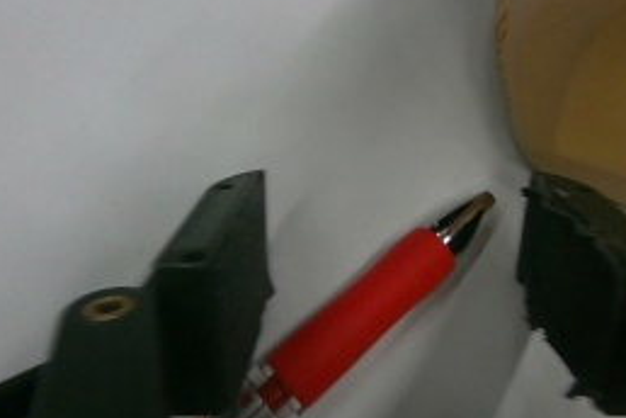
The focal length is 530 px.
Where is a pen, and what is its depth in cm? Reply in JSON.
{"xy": [316, 356], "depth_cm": 9.1}
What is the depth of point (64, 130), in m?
0.120
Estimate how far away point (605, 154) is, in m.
0.095
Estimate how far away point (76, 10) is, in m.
0.134
